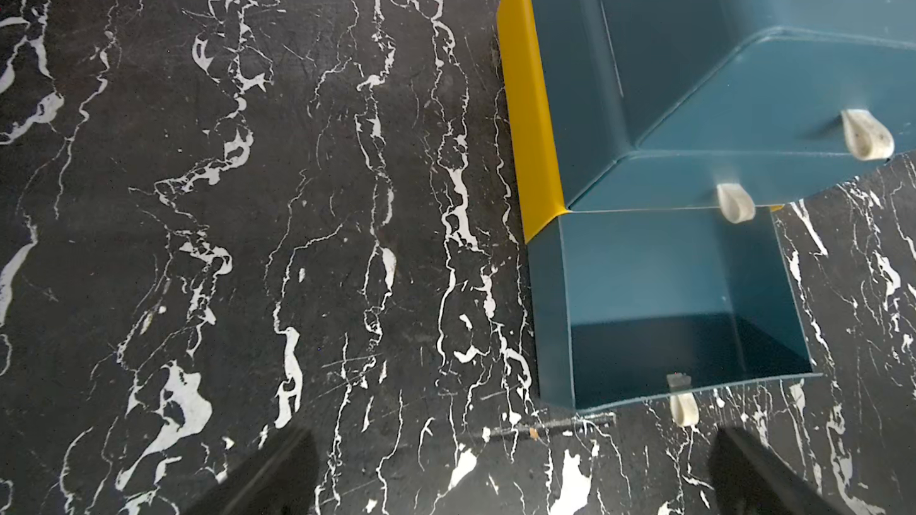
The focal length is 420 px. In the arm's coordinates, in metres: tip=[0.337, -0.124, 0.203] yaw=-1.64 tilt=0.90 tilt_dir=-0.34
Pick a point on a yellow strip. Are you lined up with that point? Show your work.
Yellow strip: at (536, 166)
Where the gripper would land, going straight down: (420, 417)
Offset right in the image ≈ 0.058 m
Offset up in the image ≈ 0.145 m
Image right, in the arm's axes = (cos(yaw), sin(yaw)) = (cos(-1.64), sin(-1.64)) = (-0.069, -0.998)
Image up, in the arm's axes = (-sin(yaw), cos(yaw)) = (0.998, -0.069)
Move = offset right × image right + offset up × image up = 0.058 × (-0.069, -0.998) + 0.145 × (0.998, -0.069) = (0.141, -0.068) m
New position = tip + move = (0.337, -0.124) + (0.141, -0.068) = (0.478, -0.192) m
Distance to move = √(0.141² + (-0.068)²) = 0.157 m
Lined up (within 0.02 m)? 0.157 ≥ 0.02, so no
